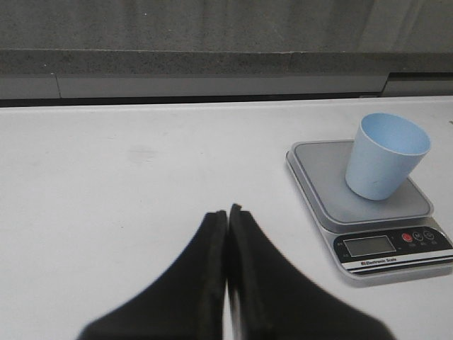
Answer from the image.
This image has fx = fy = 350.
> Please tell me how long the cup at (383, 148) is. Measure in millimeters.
100 mm
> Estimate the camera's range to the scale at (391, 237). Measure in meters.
0.396 m
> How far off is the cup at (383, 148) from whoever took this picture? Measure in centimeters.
35.9 cm
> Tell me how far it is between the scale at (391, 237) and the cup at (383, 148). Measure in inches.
4.3 in
